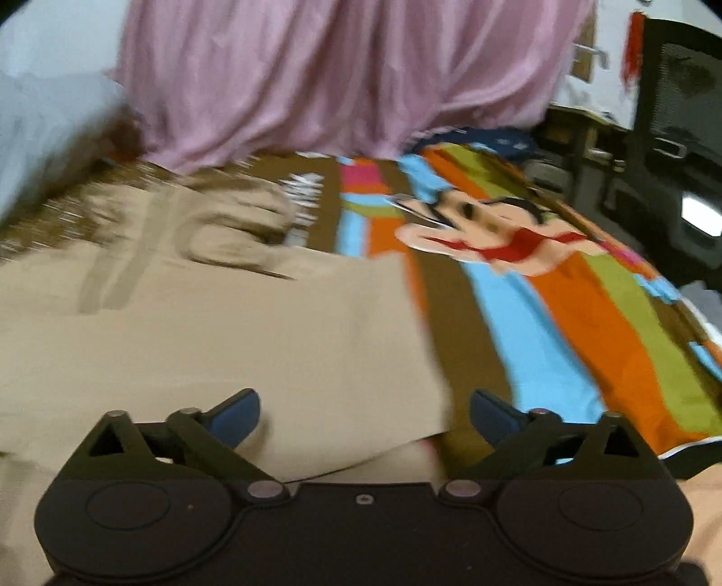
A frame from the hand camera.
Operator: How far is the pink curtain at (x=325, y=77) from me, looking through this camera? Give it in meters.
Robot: 0.866m
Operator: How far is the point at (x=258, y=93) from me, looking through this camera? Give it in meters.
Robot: 0.733m
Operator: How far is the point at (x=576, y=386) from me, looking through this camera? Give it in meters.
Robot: 0.230m
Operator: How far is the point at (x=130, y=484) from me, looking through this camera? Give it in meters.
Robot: 0.047m
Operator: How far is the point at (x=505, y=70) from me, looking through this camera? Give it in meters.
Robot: 0.938m
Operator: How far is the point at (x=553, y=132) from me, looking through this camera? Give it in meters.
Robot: 0.917m
